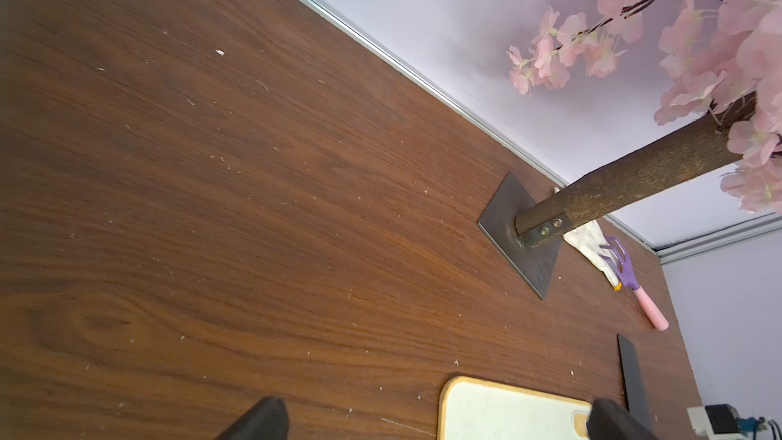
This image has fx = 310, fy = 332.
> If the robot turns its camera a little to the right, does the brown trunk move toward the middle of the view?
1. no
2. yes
2
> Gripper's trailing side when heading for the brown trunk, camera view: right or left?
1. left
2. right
1
